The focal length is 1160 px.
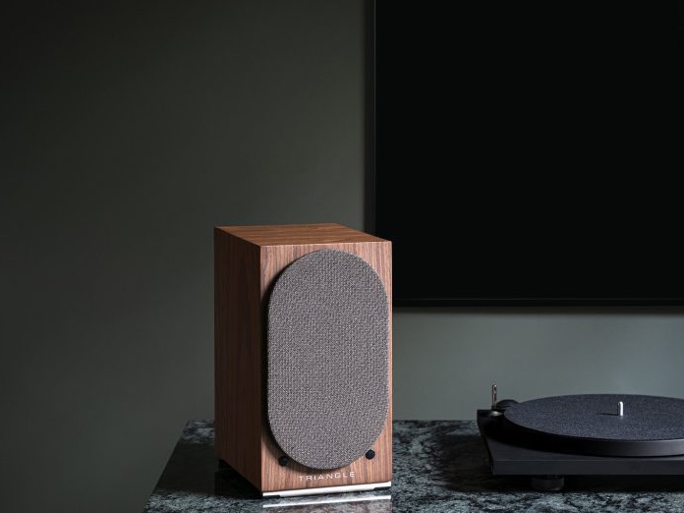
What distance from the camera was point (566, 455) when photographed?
1.47 metres

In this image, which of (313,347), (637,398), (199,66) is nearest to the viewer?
(313,347)

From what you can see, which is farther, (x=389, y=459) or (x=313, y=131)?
(x=313, y=131)

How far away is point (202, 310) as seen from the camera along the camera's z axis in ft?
7.91

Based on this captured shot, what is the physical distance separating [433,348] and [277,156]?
509 millimetres

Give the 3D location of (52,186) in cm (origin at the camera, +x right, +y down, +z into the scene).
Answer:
(-59, -14, 239)

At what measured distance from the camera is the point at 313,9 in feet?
7.72

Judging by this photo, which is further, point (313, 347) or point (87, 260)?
point (87, 260)

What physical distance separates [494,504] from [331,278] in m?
0.35

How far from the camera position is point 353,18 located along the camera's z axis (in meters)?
2.35

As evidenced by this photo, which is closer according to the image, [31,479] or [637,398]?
[637,398]

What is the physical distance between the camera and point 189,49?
7.76 ft

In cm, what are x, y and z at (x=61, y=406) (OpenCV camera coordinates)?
(-58, 31, 243)

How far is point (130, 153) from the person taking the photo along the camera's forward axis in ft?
7.81

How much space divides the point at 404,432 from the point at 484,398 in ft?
2.18

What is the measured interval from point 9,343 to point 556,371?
1132 millimetres

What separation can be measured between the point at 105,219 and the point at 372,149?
563 mm

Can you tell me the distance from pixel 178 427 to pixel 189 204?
464mm

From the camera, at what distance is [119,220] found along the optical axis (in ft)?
7.85

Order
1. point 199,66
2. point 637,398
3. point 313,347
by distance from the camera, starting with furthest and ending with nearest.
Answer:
point 199,66 → point 637,398 → point 313,347

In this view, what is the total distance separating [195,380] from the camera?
7.95 feet

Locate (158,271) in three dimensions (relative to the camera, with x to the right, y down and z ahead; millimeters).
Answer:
(-376, 31, 2405)

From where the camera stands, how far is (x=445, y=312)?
94.5 inches
